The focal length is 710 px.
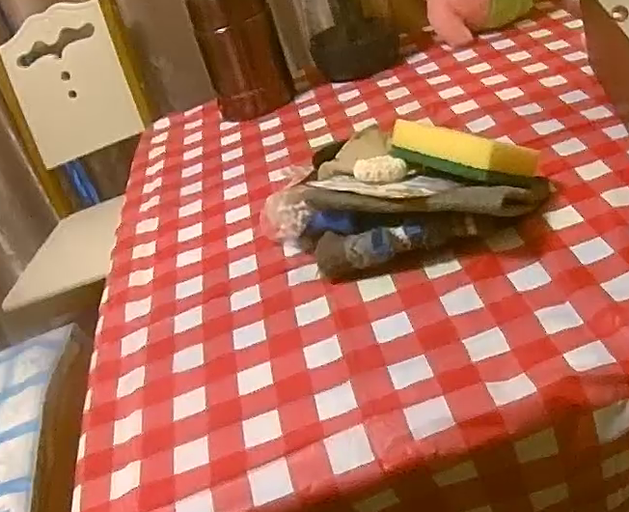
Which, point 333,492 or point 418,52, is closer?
point 333,492

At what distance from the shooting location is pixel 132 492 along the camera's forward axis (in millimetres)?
478

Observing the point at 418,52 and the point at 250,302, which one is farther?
the point at 418,52

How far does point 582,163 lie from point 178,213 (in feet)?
1.448

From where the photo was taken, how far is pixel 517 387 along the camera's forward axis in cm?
42.9

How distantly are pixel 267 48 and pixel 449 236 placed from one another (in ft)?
1.652

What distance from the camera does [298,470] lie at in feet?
1.445

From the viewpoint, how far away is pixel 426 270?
1.872 ft

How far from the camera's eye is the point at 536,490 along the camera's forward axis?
1.479ft

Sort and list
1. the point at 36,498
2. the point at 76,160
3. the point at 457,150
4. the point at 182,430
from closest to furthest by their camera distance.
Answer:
the point at 182,430 < the point at 457,150 < the point at 36,498 < the point at 76,160

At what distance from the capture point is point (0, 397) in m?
1.192

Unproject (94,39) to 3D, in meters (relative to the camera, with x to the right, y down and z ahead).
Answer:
(-0.552, -0.536, 1.665)

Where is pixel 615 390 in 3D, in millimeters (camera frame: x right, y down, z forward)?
(184, 81, 412)

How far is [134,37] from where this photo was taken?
1.802m

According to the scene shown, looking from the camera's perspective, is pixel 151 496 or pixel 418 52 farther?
pixel 418 52

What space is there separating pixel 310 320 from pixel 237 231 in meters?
0.199

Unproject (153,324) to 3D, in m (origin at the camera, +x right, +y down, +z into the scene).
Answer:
(-0.147, 0.057, 0.648)

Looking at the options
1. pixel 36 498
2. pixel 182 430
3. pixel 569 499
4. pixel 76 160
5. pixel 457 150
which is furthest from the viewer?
pixel 76 160

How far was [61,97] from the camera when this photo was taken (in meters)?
1.748

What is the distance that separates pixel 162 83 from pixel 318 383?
1.537 meters

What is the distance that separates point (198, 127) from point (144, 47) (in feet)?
2.999

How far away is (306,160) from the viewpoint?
81.9 centimetres

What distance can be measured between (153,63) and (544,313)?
1585 millimetres
